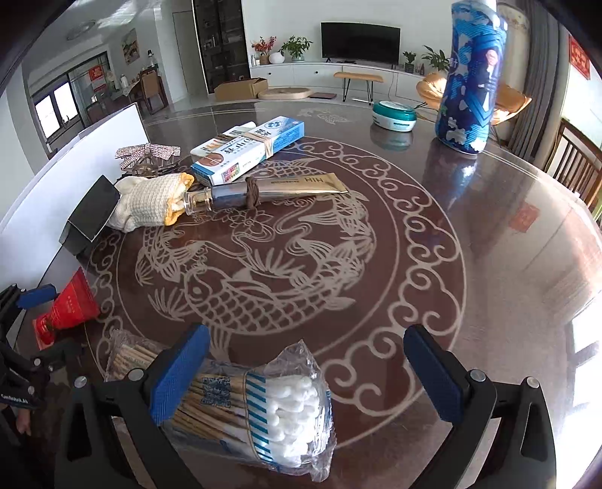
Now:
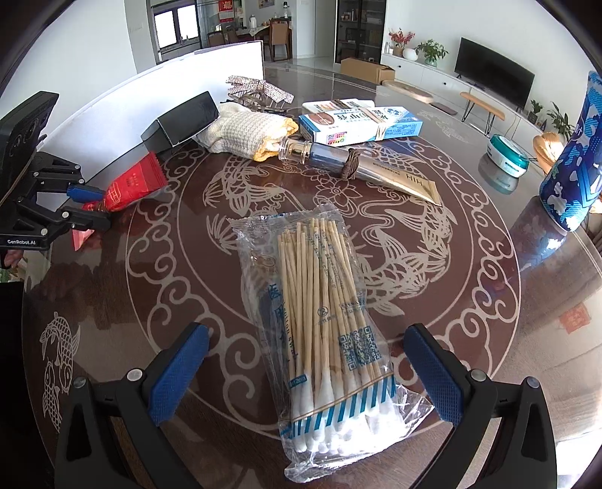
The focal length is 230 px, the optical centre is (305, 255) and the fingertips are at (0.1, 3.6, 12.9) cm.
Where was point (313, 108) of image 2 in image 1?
[201, 152]
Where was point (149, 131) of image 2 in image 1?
[64, 234]
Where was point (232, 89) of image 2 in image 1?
[123, 163]
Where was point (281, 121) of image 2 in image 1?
[177, 178]
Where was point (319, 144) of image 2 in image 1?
[217, 186]
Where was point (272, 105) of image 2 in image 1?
[164, 164]
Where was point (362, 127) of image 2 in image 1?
[250, 152]
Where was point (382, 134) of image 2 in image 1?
[270, 150]
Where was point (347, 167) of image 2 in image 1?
[250, 197]
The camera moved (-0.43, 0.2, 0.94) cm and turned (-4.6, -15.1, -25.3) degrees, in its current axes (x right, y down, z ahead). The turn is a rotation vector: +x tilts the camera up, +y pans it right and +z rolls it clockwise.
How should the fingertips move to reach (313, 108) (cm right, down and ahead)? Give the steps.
Match in image 1: (201, 152)
Lens distortion: too large to triangulate
Depth by eye ≈ 23.7 cm
Right of the camera ≈ 1.0 cm
Down from the camera ≈ -17.8 cm
Offset = (right, down, depth) - fingertips = (1.0, -17.8, 23.7) - (0.1, 3.6, 12.9) = (0.9, -21.4, 10.8) cm
Between the fingers? no
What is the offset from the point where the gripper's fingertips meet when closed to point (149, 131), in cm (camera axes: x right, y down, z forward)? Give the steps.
Match in image 1: (64, 234)
Lens distortion: too large to triangulate
Depth by eye ≈ 16.6 cm
Right of the camera ≈ -15.8 cm
Down from the camera ≈ -12.5 cm
Offset = (right, down, depth) - fingertips = (-15.8, -12.5, 16.6) - (0.1, 3.6, 12.9) = (-15.9, -16.1, 3.7) cm
Between the fingers? no
